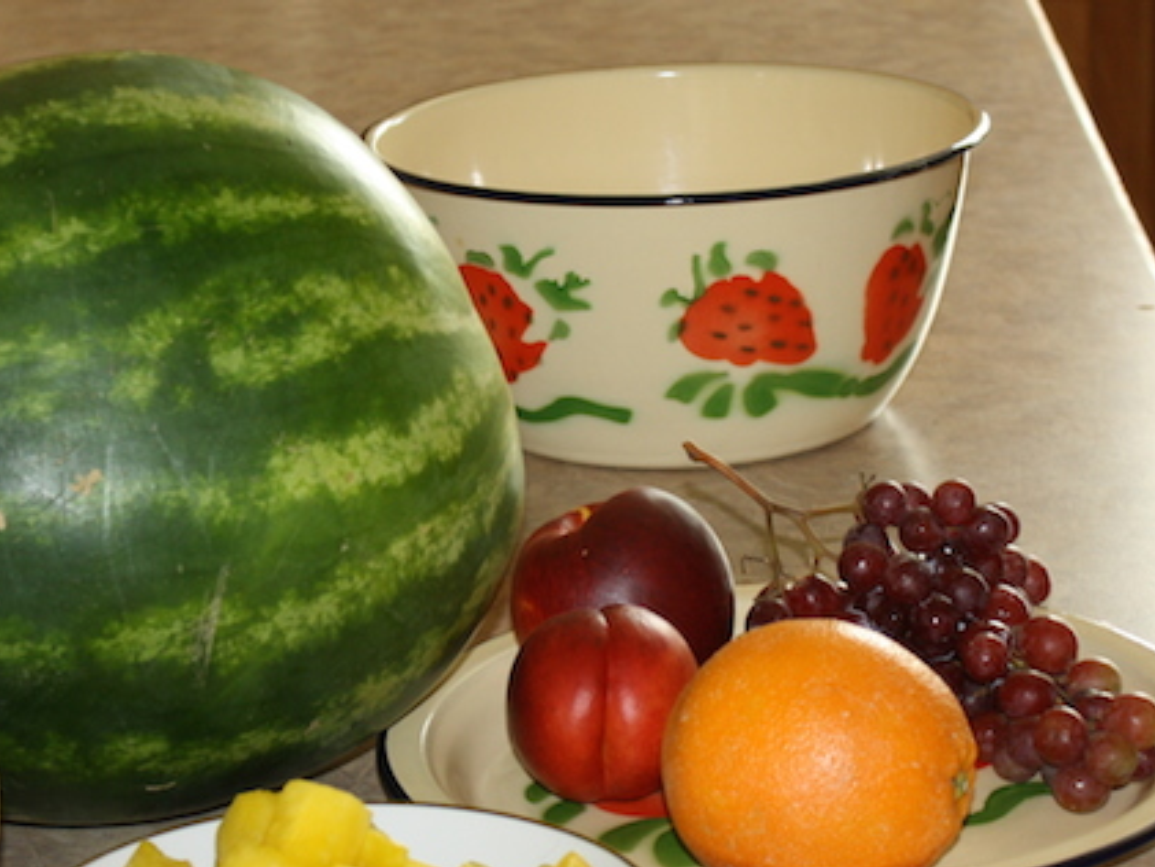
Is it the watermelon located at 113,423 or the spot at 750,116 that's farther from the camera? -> The spot at 750,116 is further away.
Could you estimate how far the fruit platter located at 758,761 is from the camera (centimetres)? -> The fruit platter located at 758,761 sits about 88.3 cm away.
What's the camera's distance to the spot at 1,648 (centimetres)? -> 87.3 cm, roughly.
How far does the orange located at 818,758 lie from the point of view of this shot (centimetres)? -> Estimated at 87.9 cm.
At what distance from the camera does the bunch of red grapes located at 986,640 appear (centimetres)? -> I'd say 96.9 cm.
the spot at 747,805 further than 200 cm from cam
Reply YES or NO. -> NO.
